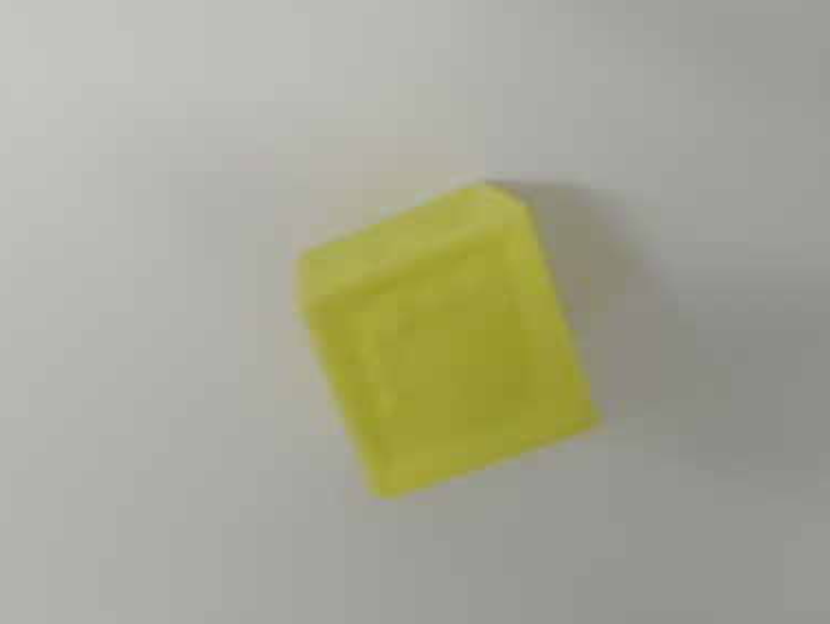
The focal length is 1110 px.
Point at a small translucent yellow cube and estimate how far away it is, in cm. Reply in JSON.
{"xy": [431, 313], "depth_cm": 25.4}
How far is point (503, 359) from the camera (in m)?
0.26
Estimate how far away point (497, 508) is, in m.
0.32
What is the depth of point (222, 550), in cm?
32.5
